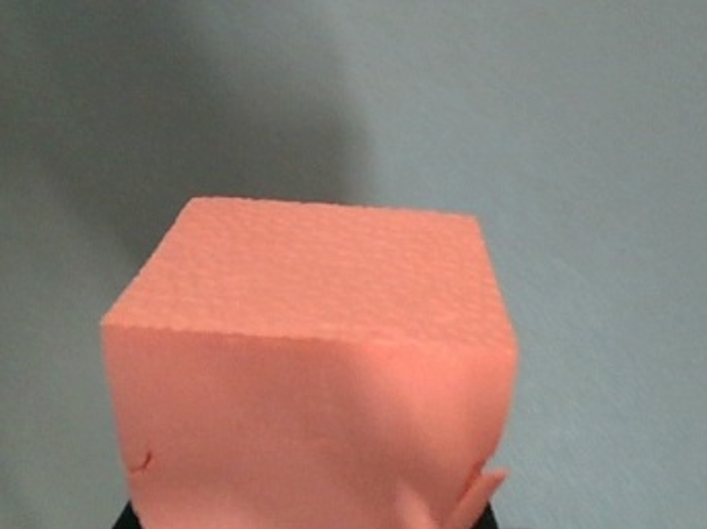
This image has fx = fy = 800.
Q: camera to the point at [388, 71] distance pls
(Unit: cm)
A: About 23.5cm.
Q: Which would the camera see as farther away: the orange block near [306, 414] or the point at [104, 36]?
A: The point at [104, 36].
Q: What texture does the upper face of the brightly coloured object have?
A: Bumpy and pebbled
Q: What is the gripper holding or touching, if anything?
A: It appears to be holding an orange-pink block that looks like foam.
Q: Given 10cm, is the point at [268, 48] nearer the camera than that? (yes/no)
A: No.
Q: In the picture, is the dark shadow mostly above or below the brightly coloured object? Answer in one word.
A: Above
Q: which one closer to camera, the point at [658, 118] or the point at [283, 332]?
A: The point at [283, 332].
